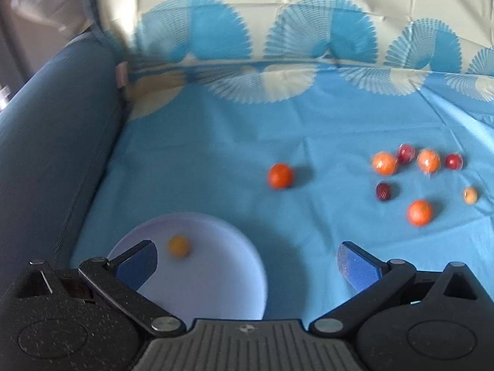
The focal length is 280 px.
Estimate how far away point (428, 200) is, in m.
0.35
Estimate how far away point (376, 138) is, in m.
0.45
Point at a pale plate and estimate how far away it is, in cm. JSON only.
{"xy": [220, 285], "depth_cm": 29.5}
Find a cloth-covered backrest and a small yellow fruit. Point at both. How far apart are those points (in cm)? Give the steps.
Cloth-covered backrest: at (294, 13), depth ~ 50.6 cm
Small yellow fruit: at (178, 245), depth ~ 31.8 cm
Difference across the image ~ 46.2 cm
Depth difference = 50.6 - 31.8 = 18.8 cm
Distance = sqrt(difference across the image**2 + depth difference**2) = sqrt(46.2**2 + 18.8**2) = 49.9 cm
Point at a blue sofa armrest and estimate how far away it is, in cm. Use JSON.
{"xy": [34, 151], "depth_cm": 28.9}
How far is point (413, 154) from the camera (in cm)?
39.7
